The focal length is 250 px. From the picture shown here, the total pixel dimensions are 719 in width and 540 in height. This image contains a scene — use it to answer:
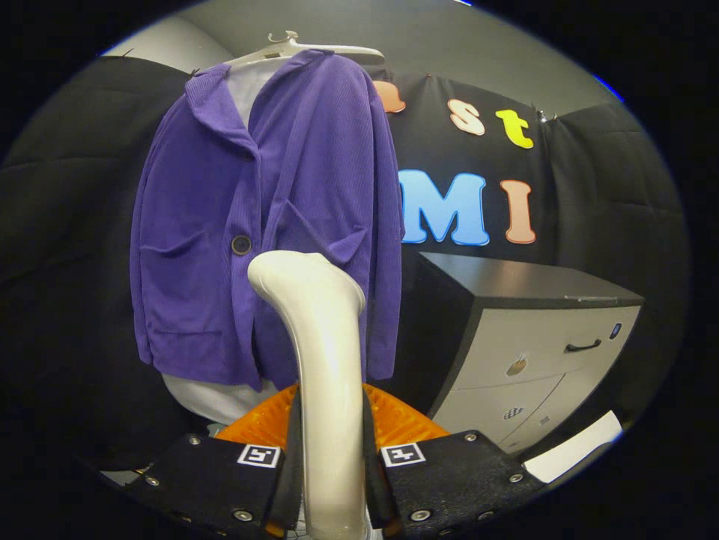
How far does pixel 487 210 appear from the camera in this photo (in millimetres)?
828

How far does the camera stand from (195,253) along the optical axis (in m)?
0.257

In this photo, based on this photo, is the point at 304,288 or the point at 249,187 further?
the point at 249,187

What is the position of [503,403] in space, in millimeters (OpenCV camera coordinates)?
(256, 253, 303)

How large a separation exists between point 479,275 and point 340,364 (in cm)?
31.0

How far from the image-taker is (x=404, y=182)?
0.820 meters

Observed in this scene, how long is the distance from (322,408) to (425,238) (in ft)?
2.639

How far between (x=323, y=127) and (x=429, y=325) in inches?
14.47

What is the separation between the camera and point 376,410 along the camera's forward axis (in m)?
0.102

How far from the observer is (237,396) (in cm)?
25.8

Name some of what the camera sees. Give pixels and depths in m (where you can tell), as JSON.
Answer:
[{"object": "garment steamer", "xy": [323, 360], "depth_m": 0.113}, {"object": "white hanger", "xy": [291, 48]}]

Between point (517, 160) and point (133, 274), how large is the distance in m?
1.302

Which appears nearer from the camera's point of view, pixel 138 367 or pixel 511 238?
pixel 138 367

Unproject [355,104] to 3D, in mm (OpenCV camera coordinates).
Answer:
(3, -245, 248)

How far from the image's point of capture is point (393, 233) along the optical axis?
280mm

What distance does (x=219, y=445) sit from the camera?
53 millimetres

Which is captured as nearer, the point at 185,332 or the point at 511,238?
the point at 185,332

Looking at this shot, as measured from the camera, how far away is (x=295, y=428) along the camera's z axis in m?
0.082
